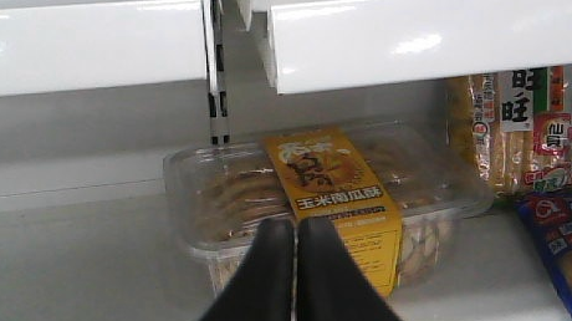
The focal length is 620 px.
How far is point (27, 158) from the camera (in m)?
0.604
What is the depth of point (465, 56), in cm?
20.5
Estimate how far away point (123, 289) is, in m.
0.510
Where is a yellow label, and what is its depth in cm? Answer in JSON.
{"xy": [326, 178], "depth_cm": 47.8}
